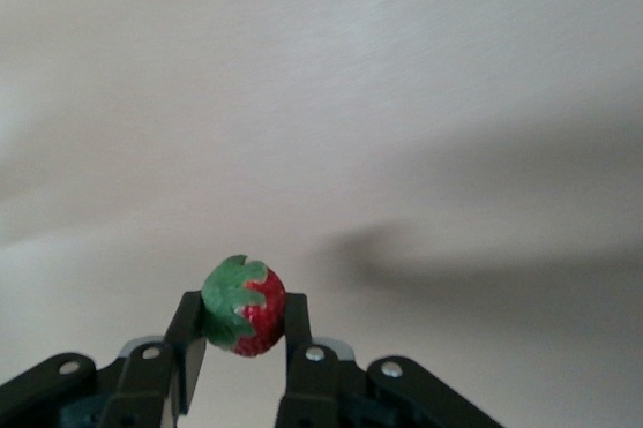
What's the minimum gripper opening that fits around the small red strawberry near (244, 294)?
1.1 inches
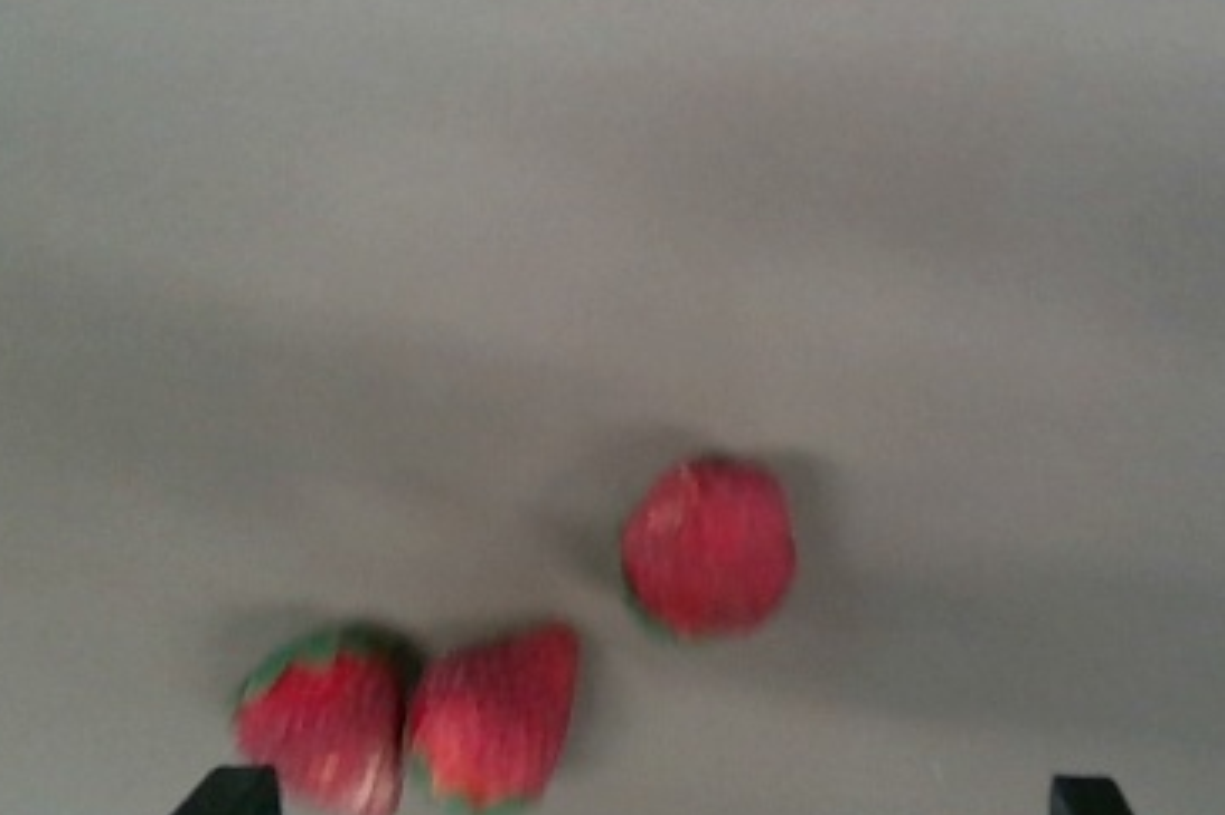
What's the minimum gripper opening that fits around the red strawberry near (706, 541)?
1.2 inches
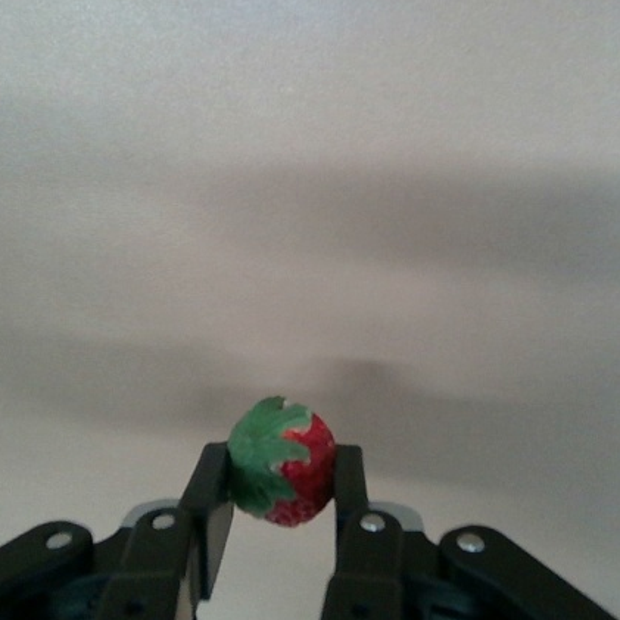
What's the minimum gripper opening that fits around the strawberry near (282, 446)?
1.1 inches
